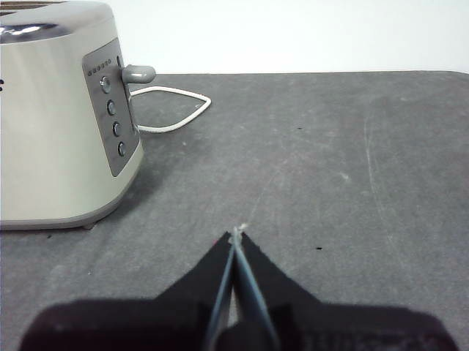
Q1. What is the Euclidean distance from the gripper fingertips to the button located at column 105, row 83, in inches? Roughly is fine.
A1. ~9 in

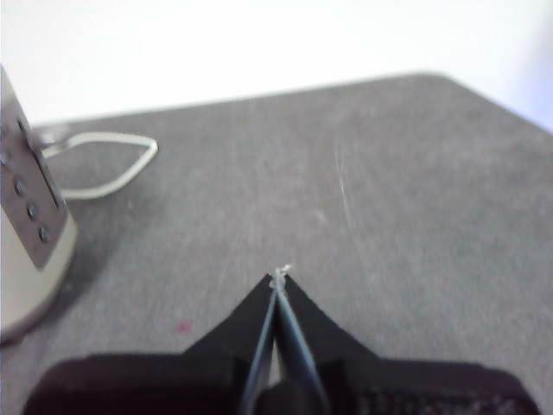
Q2. What is the Euclidean distance from the gripper fingertips to the button located at column 31, row 207, in inches? Roughly is fine.
A2. ~10 in

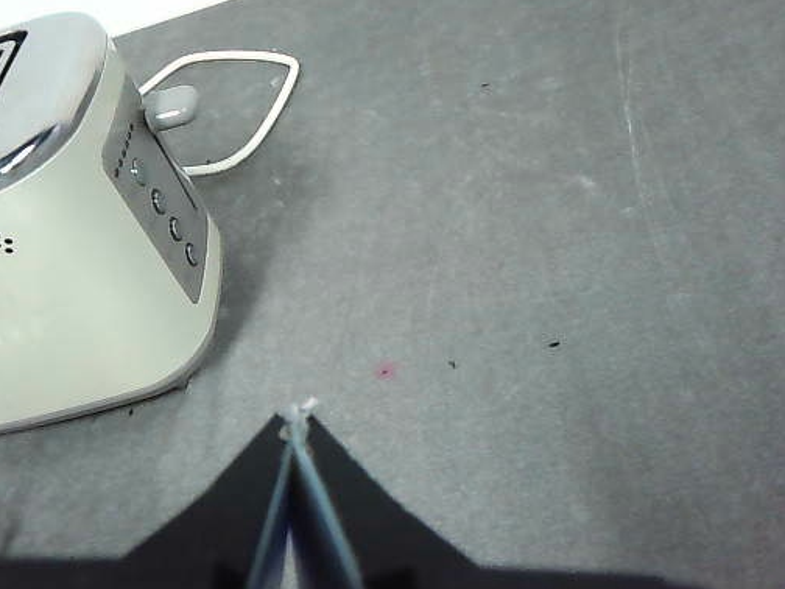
Q3. What is the Euclidean distance from the gripper fingertips to the toaster, in inches? Roughly is fine.
A3. ~9 in

